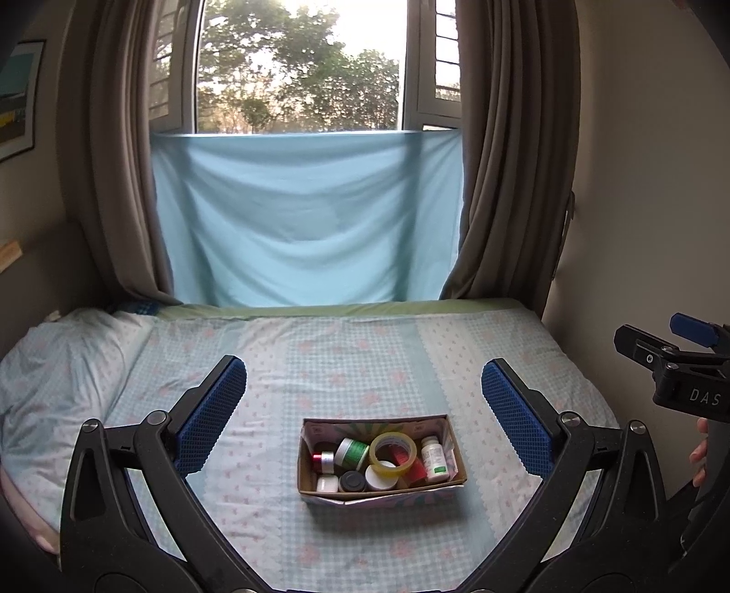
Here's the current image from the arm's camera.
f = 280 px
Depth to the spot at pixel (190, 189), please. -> It's about 0.951 m away.
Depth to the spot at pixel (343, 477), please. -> It's about 0.459 m away.
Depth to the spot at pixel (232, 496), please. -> It's about 0.416 m away.
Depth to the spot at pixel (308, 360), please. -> It's about 0.803 m away.
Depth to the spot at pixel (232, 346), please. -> It's about 0.816 m away.
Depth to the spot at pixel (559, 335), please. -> It's about 1.010 m away.
